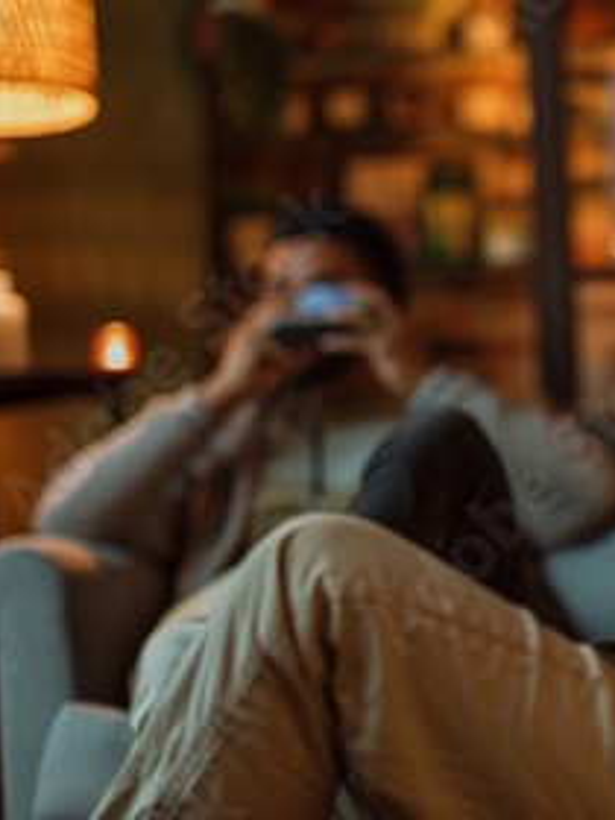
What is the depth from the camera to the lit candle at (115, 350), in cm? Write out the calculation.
Edges: (115, 320), (115, 374)
Actual size across the view: about 7.2 cm
Size in pixels = 374 - 320 = 54 px
Focal length: about 1890 px
Depth = focal length * actual size / size in pixels = 1890 * 7.2 / 54 = 252.0 cm
